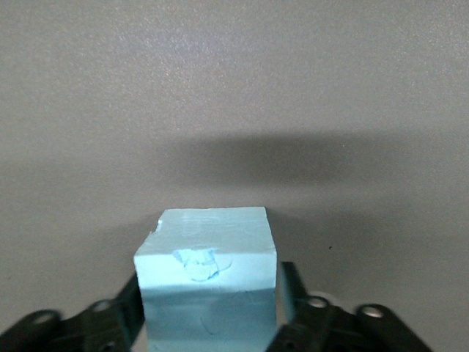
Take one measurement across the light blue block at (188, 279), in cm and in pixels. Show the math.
Actual size ≈ 5.6 cm
Edges: (138, 279), (275, 279)
Size in pixels = 275 − 138 = 137 px
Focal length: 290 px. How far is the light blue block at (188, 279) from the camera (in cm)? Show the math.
Distance from the camera = focal length × actual size ÷ size in pixels = 290 × 5.6 ÷ 137 = 11.9 cm
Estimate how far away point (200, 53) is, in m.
0.149
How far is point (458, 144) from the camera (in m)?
0.160
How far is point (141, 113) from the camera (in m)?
0.156
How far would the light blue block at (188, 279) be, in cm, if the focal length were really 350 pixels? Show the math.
Distance from the camera = focal length × actual size ÷ size in pixels = 350 × 5.6 ÷ 137 = 14.3 cm
